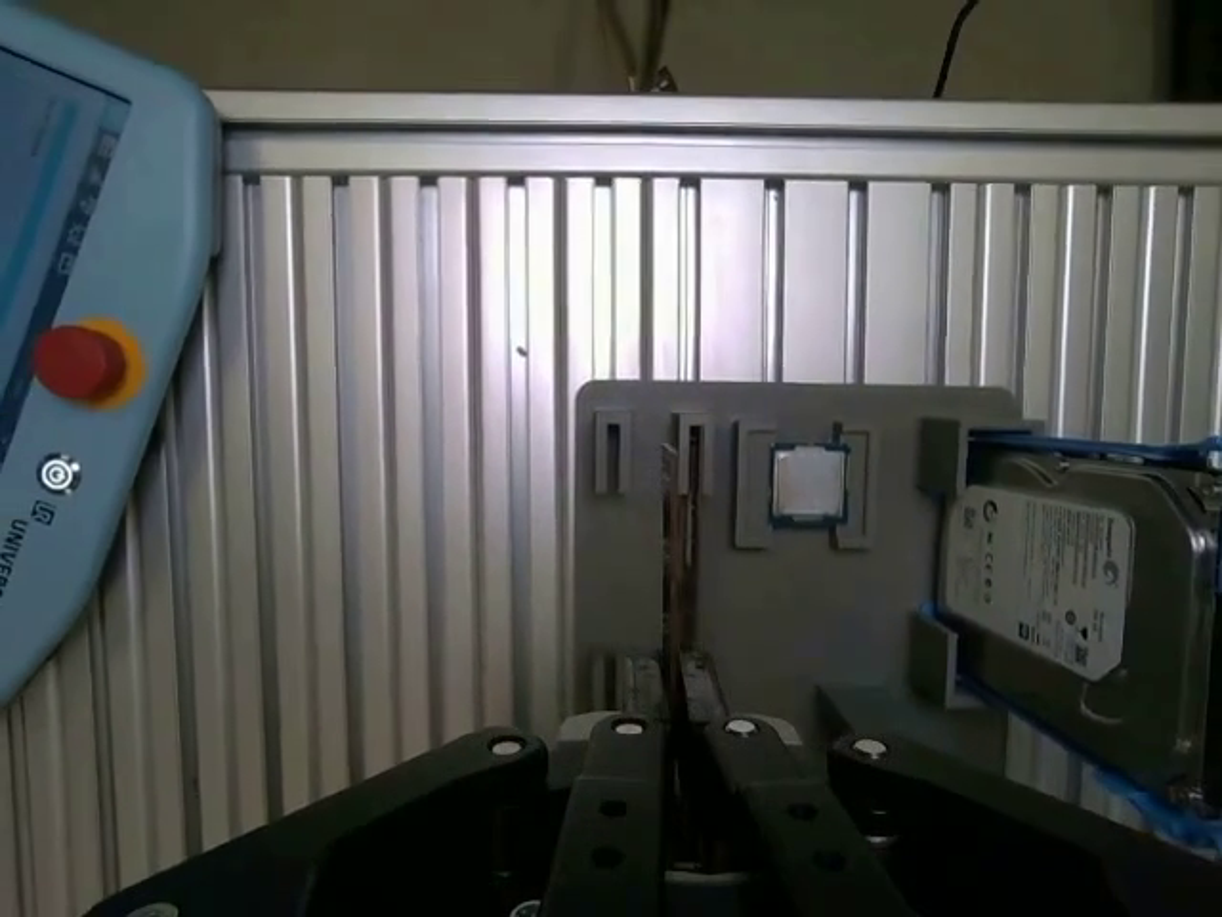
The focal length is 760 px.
Q1. Could you tell me the width of the chip?
A1. 0.033 m wide.

Q2. Please tell me whether the grey tray or the pendant is farther from the camera.
A2. The grey tray sits farther back.

Q3. Which one is less deep in the scene, the hard drive or the chip?
A3. The hard drive, I think.

